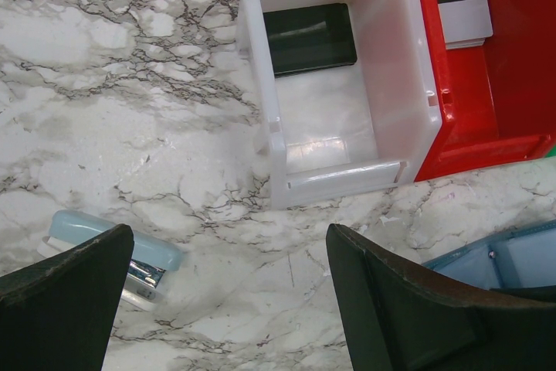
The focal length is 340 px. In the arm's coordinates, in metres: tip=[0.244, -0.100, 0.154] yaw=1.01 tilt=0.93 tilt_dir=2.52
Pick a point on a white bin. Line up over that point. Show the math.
White bin: pixel (351, 117)
Where the gripper would land: (223, 219)
Offset right in the picture ≈ 0.114 m
Offset up in the picture ≈ 0.092 m
Picture right, in the arm's axes = (cos(yaw), sin(yaw)) = (cos(1.01), sin(1.01)) = (0.532, 0.847)
Picture up, in the arm's axes = (-sin(yaw), cos(yaw)) = (-0.847, 0.532)
Move = offset right × picture right + offset up × picture up = 0.114 × (0.532, 0.847) + 0.092 × (-0.847, 0.532) = (-0.017, 0.146) m
Goal = tip + move = (0.244, -0.100) + (-0.017, 0.146) = (0.227, 0.046) m
Distance to move = √((-0.017)² + 0.146²) = 0.147 m
Lined up already (within 0.02 m)? 0.147 ≥ 0.02, so no
